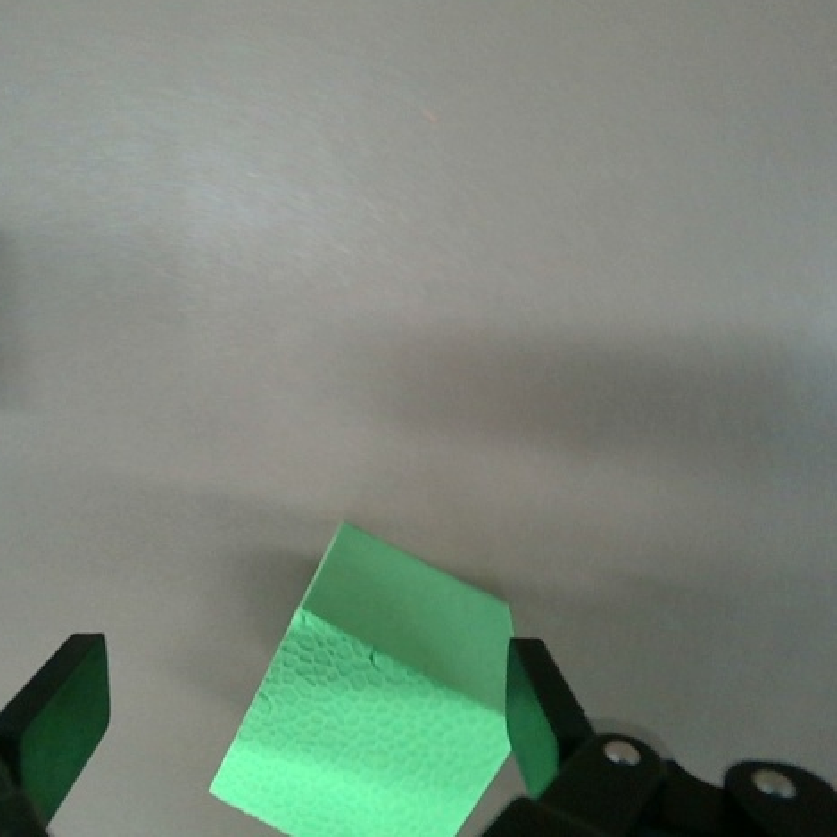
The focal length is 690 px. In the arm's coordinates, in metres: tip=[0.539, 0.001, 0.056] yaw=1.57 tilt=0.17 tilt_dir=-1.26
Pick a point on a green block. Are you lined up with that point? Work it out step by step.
Green block: at (373, 729)
Where the gripper would land: (309, 671)
Error right in the picture ≈ 0.016 m
Error up in the picture ≈ -0.014 m
Picture right, in the arm's axes = (cos(yaw), sin(yaw)) = (cos(1.57), sin(1.57)) = (0.001, 1.000)
Picture up, in the arm's axes = (-sin(yaw), cos(yaw)) = (-1.000, 0.001)
Move = error right · picture right + error up · picture up = 0.016 · (0.001, 1.000) + (-0.014) · (-1.000, 0.001) = (0.014, 0.016) m
New position = tip + move = (0.539, 0.001) + (0.014, 0.016) = (0.553, 0.017) m
Length of the move = √(0.014² + 0.016²) = 0.021 m
Lined up (within 0.02 m)? 0.021 ≥ 0.02, so no
